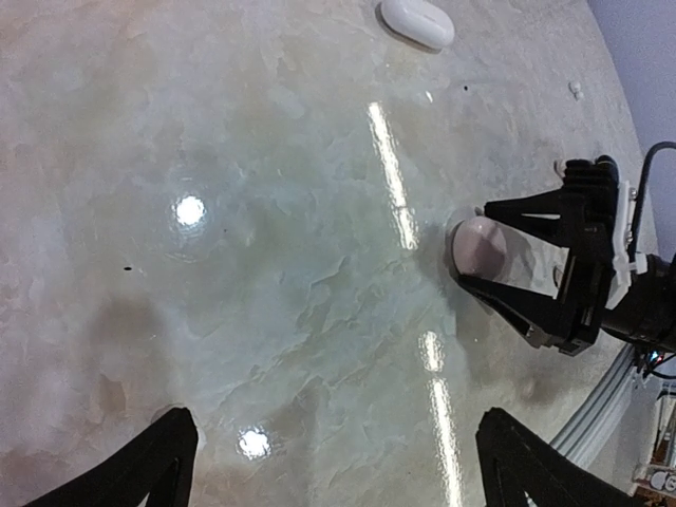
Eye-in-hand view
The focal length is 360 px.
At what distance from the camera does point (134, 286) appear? 15.6 cm
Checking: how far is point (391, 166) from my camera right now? 23.0 cm
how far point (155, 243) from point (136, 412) 8.7 cm
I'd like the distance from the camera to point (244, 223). 18.4 cm
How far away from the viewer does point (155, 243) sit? 16.2 cm
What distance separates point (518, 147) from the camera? 30.4 cm
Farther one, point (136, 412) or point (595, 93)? point (595, 93)
